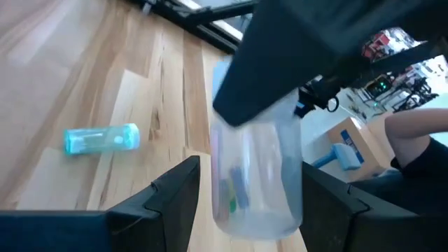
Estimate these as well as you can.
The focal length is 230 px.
- width of the bottle at x=86, y=141 in scene: 2 cm.
